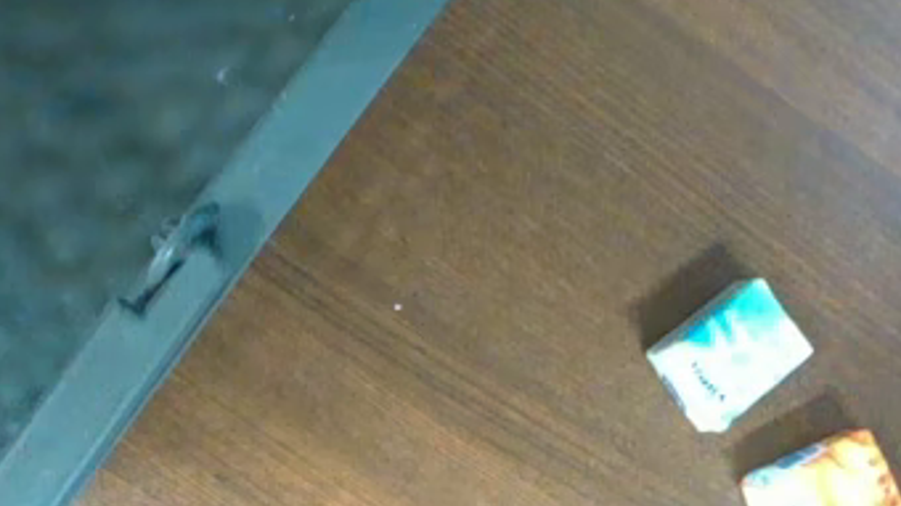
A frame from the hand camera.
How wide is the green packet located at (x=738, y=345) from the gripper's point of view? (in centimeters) Roughly 7.7 cm.
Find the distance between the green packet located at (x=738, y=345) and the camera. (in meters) Somewhere near 0.461 m.
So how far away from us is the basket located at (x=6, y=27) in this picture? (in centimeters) Around 42.4 cm.
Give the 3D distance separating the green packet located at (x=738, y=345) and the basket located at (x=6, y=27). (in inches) About 16.1 in, straight-line.
